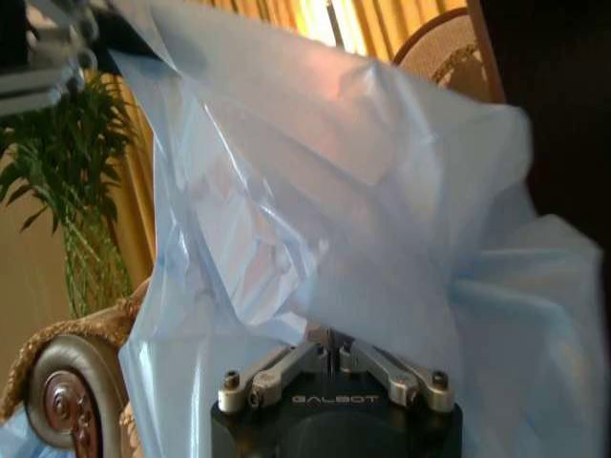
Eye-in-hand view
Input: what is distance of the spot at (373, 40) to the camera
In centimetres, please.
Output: ~207.4cm
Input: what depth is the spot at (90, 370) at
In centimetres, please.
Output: ~80.6cm
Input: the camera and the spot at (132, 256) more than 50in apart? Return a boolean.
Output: true
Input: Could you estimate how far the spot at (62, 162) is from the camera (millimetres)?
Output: ~1664mm
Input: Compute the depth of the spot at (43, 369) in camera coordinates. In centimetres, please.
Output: ~82.7cm
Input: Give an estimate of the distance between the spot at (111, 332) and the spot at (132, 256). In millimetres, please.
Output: ~1856mm
